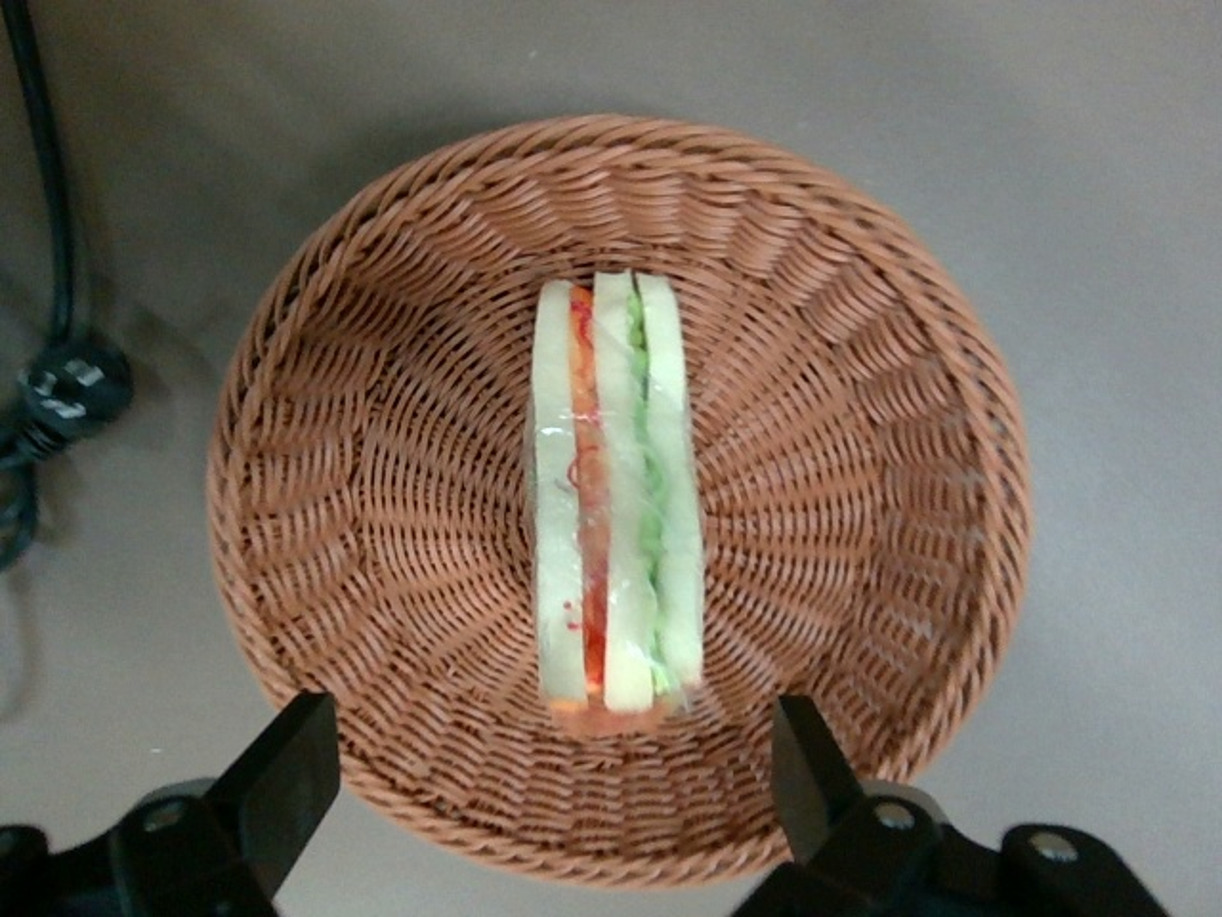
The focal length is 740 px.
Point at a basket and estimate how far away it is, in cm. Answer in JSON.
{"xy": [363, 440], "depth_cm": 30.4}
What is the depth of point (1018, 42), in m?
0.262
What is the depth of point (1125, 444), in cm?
30.0
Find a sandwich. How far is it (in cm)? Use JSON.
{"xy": [613, 507], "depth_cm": 21.6}
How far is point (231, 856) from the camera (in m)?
0.094
